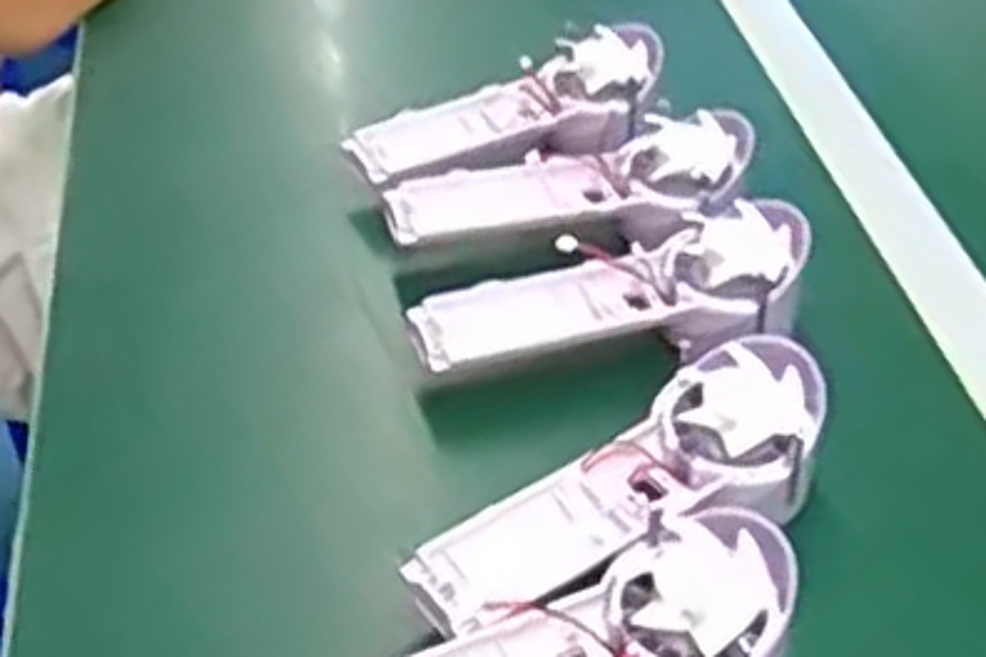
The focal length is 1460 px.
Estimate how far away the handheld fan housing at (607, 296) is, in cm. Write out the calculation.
Opposite edges: (413, 347), (811, 247)
Real size ≈ 18.1 cm
Apparent size = √((811 − 413)² + (347 − 247)²) = 410 px
Depth = focal length × real size ÷ apparent size = 1460 × 18.1 ÷ 410 = 64.5 cm
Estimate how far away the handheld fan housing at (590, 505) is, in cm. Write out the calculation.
Opposite edges: (428, 620), (828, 390)
Real size ≈ 17.3 cm
Apparent size = √((828 − 428)² + (620 − 390)²) = 461 px
Depth = focal length × real size ÷ apparent size = 1460 × 17.3 ÷ 461 = 54.8 cm
